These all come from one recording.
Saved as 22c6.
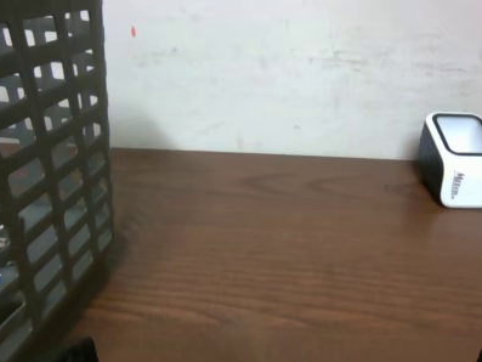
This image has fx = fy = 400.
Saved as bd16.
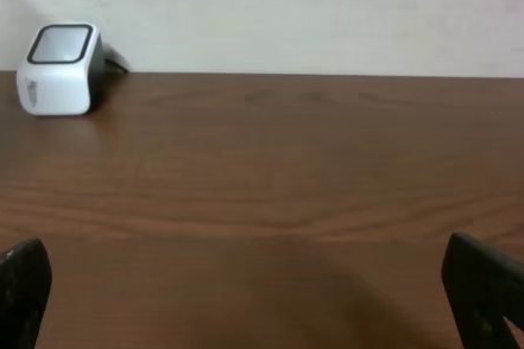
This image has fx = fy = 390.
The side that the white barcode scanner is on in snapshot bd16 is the left.
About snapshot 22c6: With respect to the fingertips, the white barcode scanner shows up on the right side of the frame.
